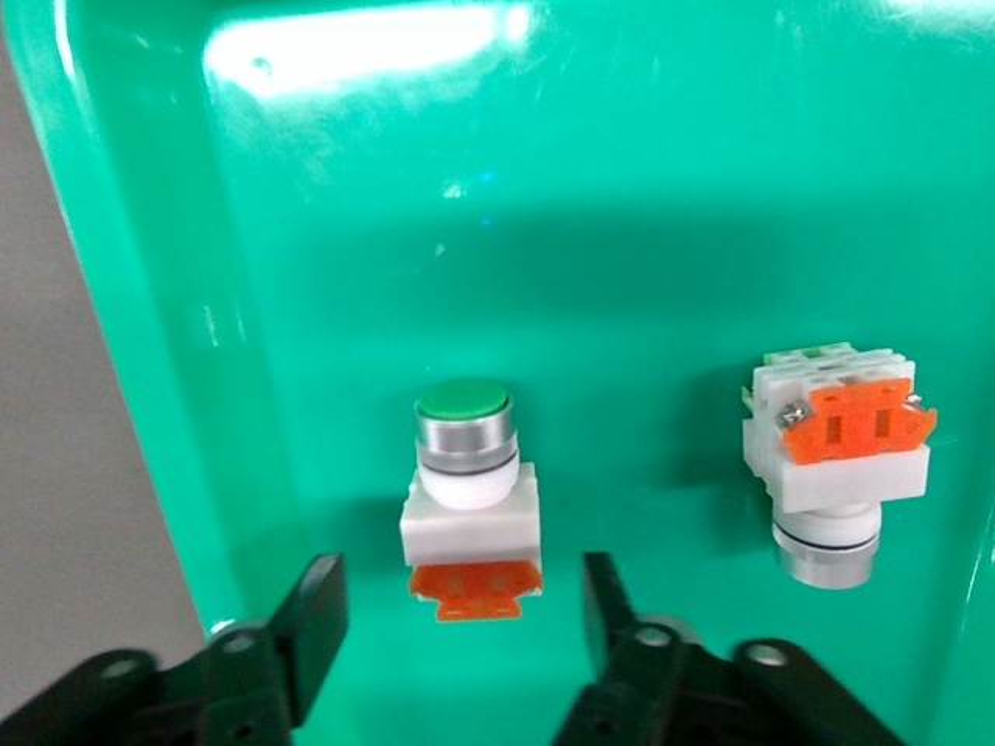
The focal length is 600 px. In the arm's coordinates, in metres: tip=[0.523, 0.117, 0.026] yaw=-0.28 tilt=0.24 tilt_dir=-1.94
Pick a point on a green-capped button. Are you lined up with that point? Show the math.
Green-capped button: at (467, 490)
Where the gripper would land: (465, 601)
Error right in the image ≈ 0.001 m
Error up in the image ≈ 0.034 m
Image right, in the arm's axes = (cos(yaw), sin(yaw)) = (cos(-0.28), sin(-0.28)) = (0.961, -0.276)
Image up, in the arm's axes = (-sin(yaw), cos(yaw)) = (0.276, 0.961)
Move = error right * image right + error up * image up = 0.001 * (0.961, -0.276) + 0.034 * (0.276, 0.961) = (0.010, 0.032) m
Target = tip + move = (0.523, 0.117) + (0.010, 0.032) = (0.533, 0.149) m
Distance to move = sqrt(0.010^2 + 0.032^2) = 0.034 m
Lined up (within 0.02 m)? 0.034 >= 0.02, so no
